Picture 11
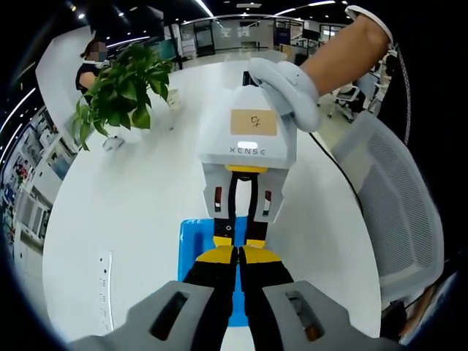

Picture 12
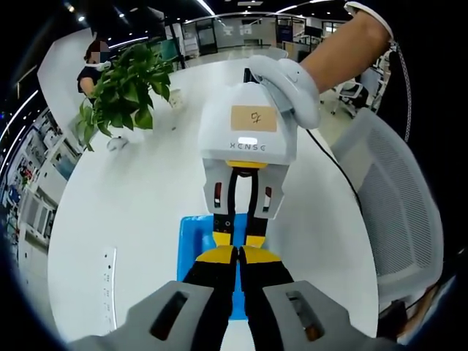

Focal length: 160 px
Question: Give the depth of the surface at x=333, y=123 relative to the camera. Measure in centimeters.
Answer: Approximately 161 cm.

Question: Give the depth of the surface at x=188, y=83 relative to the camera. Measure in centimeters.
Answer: Somewhere near 84 cm.

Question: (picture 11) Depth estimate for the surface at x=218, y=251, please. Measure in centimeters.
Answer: Roughly 10 cm.

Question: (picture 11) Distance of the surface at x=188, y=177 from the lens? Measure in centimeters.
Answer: 36 cm, roughly.

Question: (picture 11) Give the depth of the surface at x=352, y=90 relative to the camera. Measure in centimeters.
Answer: I'd say 136 cm.

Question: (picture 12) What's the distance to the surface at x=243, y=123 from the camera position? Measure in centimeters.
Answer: Around 9 cm.

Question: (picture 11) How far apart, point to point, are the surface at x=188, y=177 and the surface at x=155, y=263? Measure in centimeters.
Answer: About 21 cm.

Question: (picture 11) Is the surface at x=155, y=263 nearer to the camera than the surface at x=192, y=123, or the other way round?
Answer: Pretty sure it's the surface at x=155, y=263.

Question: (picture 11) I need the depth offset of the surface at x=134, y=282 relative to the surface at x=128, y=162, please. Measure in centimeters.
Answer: Depth difference is -21 cm.

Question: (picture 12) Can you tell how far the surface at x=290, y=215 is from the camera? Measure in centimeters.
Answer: The surface at x=290, y=215 sits about 28 cm away.

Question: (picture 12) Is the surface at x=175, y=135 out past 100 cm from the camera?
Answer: Nope

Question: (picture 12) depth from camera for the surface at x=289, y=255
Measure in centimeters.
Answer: Maybe 24 cm.

